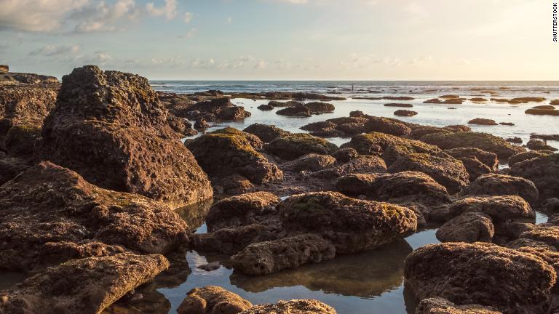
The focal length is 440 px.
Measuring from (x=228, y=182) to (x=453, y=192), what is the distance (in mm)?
6762

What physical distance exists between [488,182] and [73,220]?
1025 cm

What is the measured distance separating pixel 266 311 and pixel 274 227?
12.9 ft

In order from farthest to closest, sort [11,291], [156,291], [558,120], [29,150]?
[558,120], [29,150], [156,291], [11,291]

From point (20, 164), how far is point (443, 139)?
18.1 m

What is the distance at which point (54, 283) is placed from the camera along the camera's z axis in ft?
18.8

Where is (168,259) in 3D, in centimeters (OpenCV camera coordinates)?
(-197, 182, 786)

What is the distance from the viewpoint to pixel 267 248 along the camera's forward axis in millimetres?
7527

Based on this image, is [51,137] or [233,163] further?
[233,163]

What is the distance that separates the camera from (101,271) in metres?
5.94

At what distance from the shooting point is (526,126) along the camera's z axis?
31.8 meters

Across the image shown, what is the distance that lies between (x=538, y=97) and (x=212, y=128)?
2291 inches

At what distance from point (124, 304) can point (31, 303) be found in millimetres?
1169

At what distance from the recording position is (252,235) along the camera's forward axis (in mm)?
8531

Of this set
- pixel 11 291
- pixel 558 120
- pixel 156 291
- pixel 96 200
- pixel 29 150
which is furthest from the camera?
pixel 558 120

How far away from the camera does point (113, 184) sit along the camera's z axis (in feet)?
32.7

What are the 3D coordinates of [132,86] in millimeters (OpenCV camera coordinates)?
(-4286, -2042, 12898)

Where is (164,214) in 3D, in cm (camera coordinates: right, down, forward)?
(-220, 110, 847)

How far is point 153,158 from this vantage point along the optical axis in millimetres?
11062

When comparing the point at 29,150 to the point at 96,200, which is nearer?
the point at 96,200

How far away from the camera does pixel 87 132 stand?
10.4 meters

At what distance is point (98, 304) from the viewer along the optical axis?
5559 mm

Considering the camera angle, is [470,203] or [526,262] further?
[470,203]
